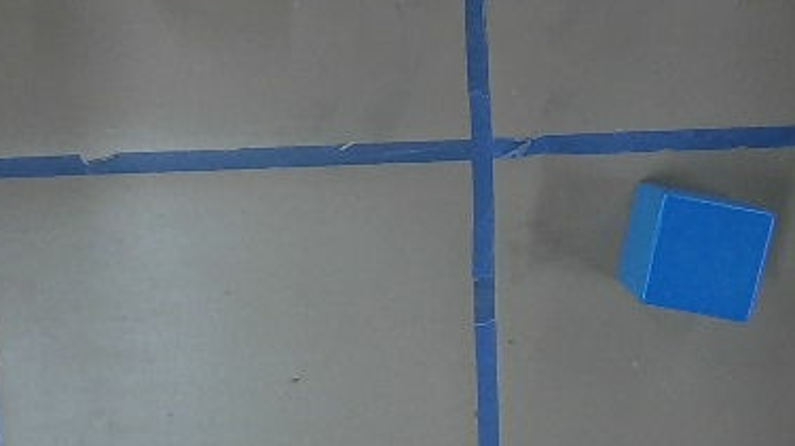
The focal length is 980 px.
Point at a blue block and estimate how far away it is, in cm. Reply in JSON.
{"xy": [696, 250], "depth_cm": 41.9}
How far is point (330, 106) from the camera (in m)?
0.46
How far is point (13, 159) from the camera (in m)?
0.47
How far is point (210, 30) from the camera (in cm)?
45.9
